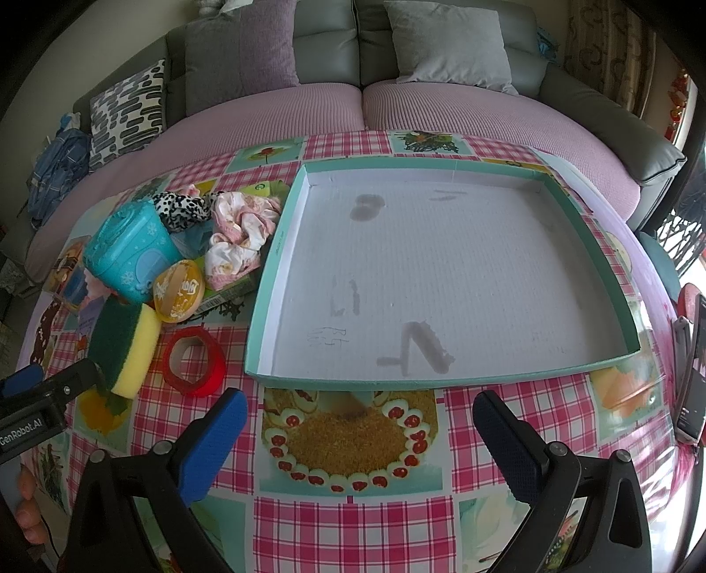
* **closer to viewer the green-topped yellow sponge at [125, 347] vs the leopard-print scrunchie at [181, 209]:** The green-topped yellow sponge.
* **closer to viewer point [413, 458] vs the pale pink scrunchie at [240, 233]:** Point [413, 458].
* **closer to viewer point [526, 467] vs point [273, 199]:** Point [526, 467].
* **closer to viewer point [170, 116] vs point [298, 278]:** Point [298, 278].
